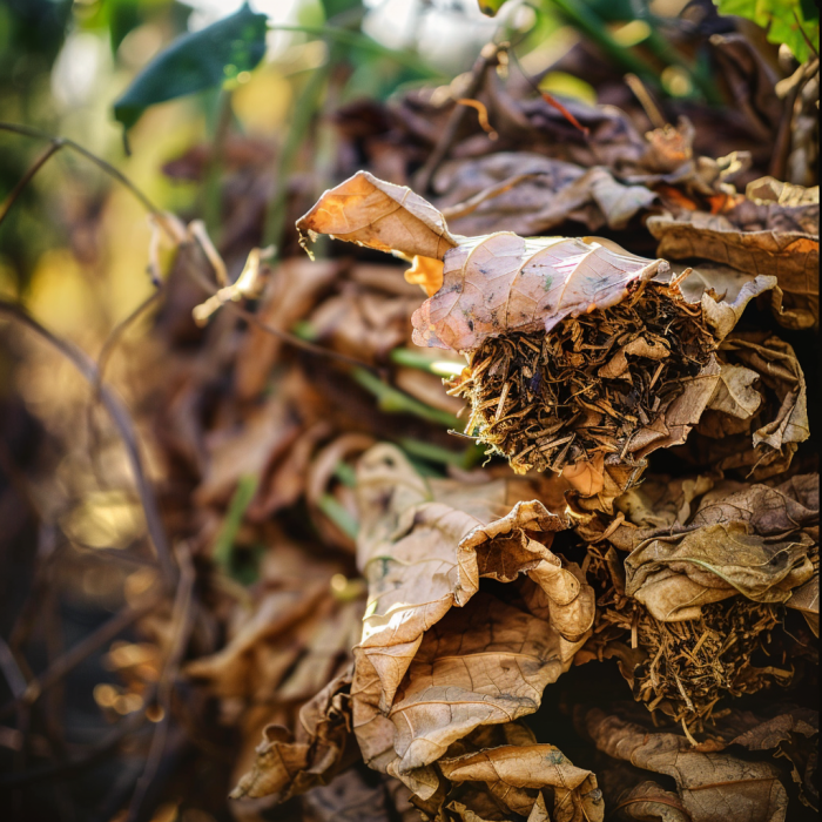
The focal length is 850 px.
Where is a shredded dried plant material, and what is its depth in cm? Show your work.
Pixel: (584, 382)
Edges: (466, 429), (706, 330)
Apparent size = sqrt((706 - 466)**2 + (429 - 330)**2) = 260 px
True size ~ 9.1 cm
Depth = focal length * true size / apparent size = 850 * 9.1 / 260 = 29.8 cm
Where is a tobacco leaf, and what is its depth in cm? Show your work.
Pixel: (480, 267)
Edges: (304, 217), (621, 298)
Apparent size = sqrt((621 - 304)**2 + (298 - 217)**2) = 327 px
True size ~ 11.5 cm
Depth = focal length * true size / apparent size = 850 * 11.5 / 327 = 29.9 cm
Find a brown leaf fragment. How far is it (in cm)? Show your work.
Pixel: (426, 593)
Edges: (422, 788), (466, 485)
Apparent size = sqrt((466 - 422)**2 + (788 - 485)**2) = 306 px
True size ~ 11.7 cm
Depth = focal length * true size / apparent size = 850 * 11.7 / 306 = 32.5 cm
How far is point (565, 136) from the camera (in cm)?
44.0
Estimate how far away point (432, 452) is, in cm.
42.9
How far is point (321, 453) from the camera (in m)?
0.48
